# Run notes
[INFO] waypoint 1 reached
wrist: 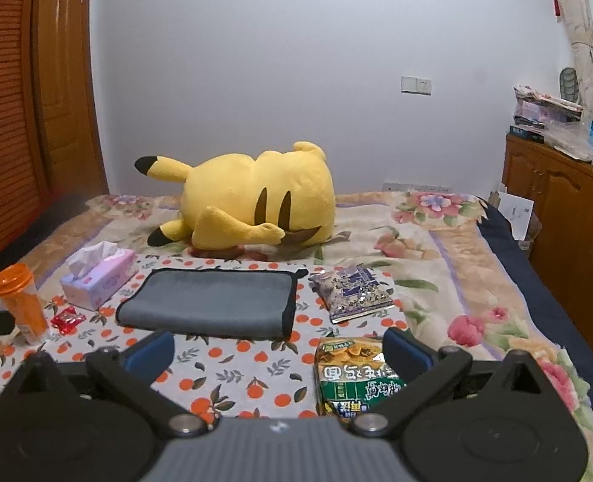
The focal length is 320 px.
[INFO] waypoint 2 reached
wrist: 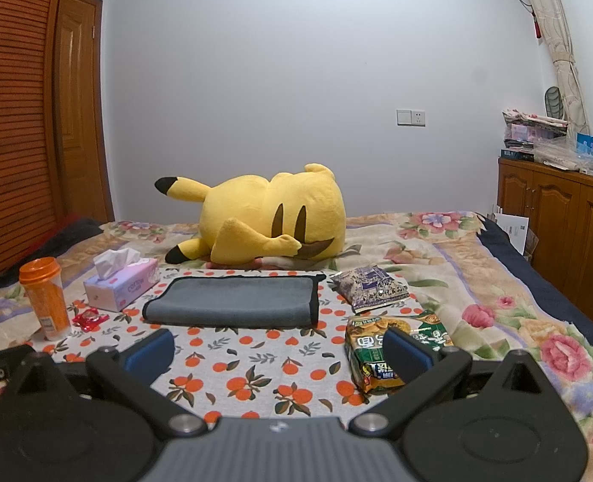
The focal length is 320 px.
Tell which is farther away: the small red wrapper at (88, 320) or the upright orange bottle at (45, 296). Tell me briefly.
The small red wrapper lies farther out.
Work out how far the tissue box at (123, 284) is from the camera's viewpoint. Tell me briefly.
Somewhere near 53.7 cm.
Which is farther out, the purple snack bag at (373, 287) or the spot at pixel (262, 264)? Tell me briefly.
I'd go with the spot at pixel (262, 264).
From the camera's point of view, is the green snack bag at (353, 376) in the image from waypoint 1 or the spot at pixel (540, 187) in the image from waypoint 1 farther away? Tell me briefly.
The spot at pixel (540, 187) in the image from waypoint 1 is further away.
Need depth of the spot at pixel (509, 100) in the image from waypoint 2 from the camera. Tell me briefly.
Roughly 150.5 cm from the viewpoint.
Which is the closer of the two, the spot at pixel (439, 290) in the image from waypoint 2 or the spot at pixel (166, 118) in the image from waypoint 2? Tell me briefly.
Going with the spot at pixel (439, 290) in the image from waypoint 2.
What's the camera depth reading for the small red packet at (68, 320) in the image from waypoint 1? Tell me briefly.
That's 45.4 cm.
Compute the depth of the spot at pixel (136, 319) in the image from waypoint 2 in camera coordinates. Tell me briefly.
50.4 cm.
